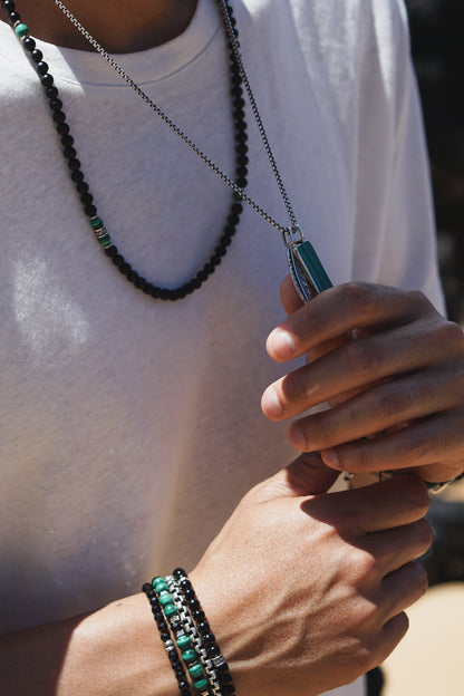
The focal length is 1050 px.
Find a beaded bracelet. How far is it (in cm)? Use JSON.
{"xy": [205, 632], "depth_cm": 46.4}
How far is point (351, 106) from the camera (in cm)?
59.7
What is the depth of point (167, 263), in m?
0.51
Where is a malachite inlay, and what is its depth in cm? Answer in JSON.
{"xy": [313, 266], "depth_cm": 47.2}
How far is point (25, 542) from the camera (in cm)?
48.5
